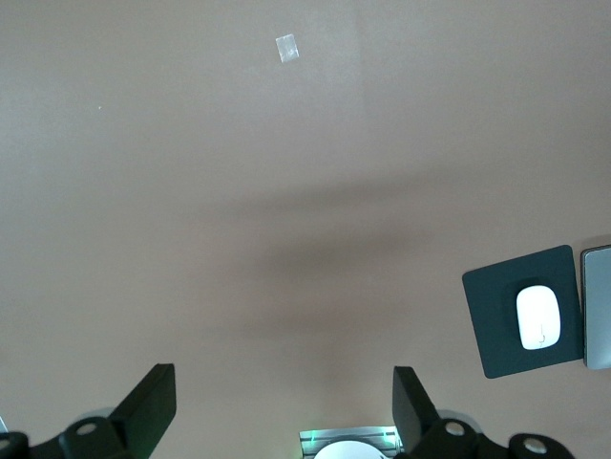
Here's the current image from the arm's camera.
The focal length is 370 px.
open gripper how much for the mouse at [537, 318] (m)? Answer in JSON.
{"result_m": 0.063}

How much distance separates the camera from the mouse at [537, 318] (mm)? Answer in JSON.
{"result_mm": 568}

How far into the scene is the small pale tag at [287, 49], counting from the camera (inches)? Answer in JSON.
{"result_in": 19.1}

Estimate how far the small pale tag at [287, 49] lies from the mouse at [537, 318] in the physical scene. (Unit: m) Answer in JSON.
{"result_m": 0.540}

